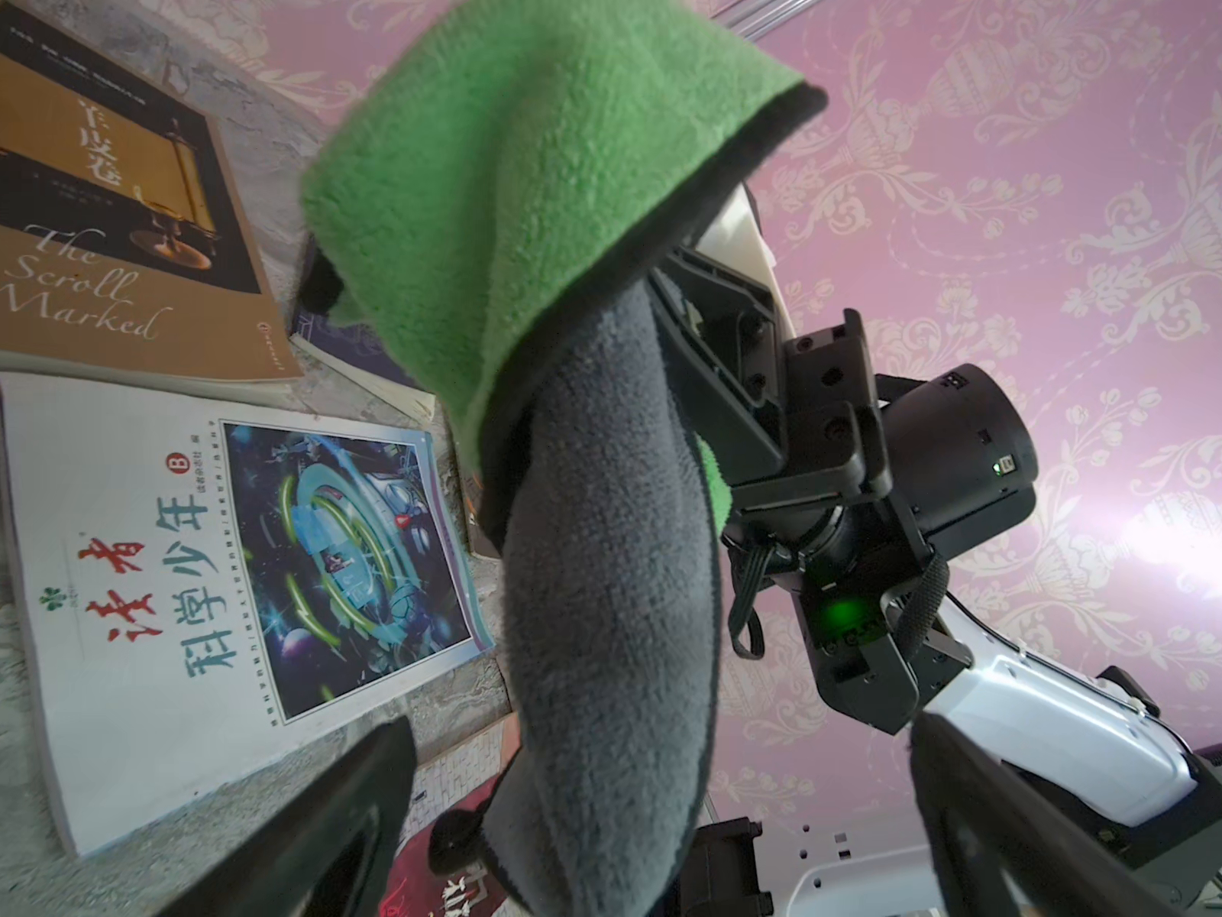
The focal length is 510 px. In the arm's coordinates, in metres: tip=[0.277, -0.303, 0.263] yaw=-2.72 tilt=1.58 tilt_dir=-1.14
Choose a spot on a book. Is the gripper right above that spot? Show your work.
Book: pixel (95, 253)
Spot straight below the gripper: (663, 741)
Offset right in the image ≈ -0.186 m
Offset up in the image ≈ 0.216 m
Image right, in the arm's axes = (cos(yaw), sin(yaw)) = (cos(-2.72), sin(-2.72)) = (-0.912, -0.409)
Image up, in the arm's axes = (-sin(yaw), cos(yaw)) = (0.409, -0.912)
Move = offset right · image right + offset up · image up = -0.186 · (-0.912, -0.409) + 0.216 · (0.409, -0.912) = (0.258, -0.121) m
New position = tip + move = (0.277, -0.303) + (0.258, -0.121) = (0.535, -0.424) m
Distance to move = √(0.258² + (-0.121)²) = 0.285 m
Lined up (within 0.02 m)? 0.285 ≥ 0.02, so no
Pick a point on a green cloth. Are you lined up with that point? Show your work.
Green cloth: pixel (548, 112)
Spot straight below the gripper: (663, 741)
Offset right in the image ≈ -0.096 m
Offset up in the image ≈ 0.036 m
Image right, in the arm's axes = (cos(yaw), sin(yaw)) = (cos(-2.72), sin(-2.72)) = (-0.912, -0.409)
Image up, in the arm's axes = (-sin(yaw), cos(yaw)) = (0.409, -0.912)
Move = offset right · image right + offset up · image up = -0.096 · (-0.912, -0.409) + 0.036 · (0.409, -0.912) = (0.102, 0.006) m
New position = tip + move = (0.277, -0.303) + (0.102, 0.006) = (0.379, -0.297) m
Distance to move = √(0.102² + 0.006²) = 0.102 m
Lined up (within 0.02 m)? 0.102 ≥ 0.02, so no
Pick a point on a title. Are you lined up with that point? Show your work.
Title: pixel (80, 300)
Spot straight below the gripper: (663, 741)
Offset right in the image ≈ -0.166 m
Offset up in the image ≈ 0.191 m
Image right, in the arm's axes = (cos(yaw), sin(yaw)) = (cos(-2.72), sin(-2.72)) = (-0.912, -0.409)
Image up, in the arm's axes = (-sin(yaw), cos(yaw)) = (0.409, -0.912)
Move = offset right · image right + offset up · image up = -0.166 · (-0.912, -0.409) + 0.191 · (0.409, -0.912) = (0.230, -0.106) m
New position = tip + move = (0.277, -0.303) + (0.230, -0.106) = (0.507, -0.409) m
Distance to move = √(0.230² + (-0.106)²) = 0.253 m
Lined up (within 0.02 m)? 0.253 ≥ 0.02, so no
